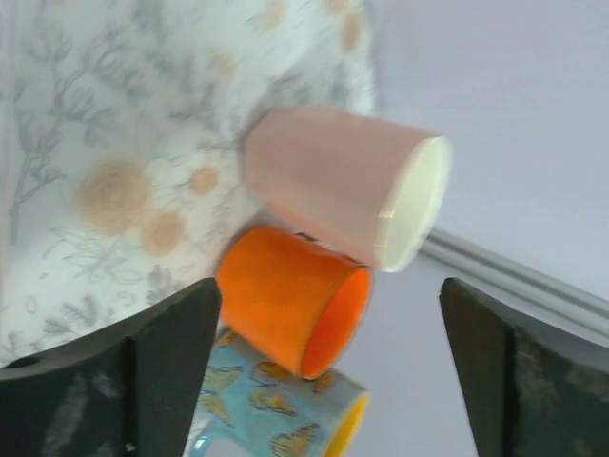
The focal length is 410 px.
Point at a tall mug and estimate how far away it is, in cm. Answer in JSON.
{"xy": [348, 171], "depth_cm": 21.2}
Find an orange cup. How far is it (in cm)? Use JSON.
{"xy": [295, 286], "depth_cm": 25.9}
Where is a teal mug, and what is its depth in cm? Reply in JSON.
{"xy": [289, 416], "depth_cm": 27.6}
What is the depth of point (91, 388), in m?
0.071
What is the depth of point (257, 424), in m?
0.282
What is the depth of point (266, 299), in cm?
26.5
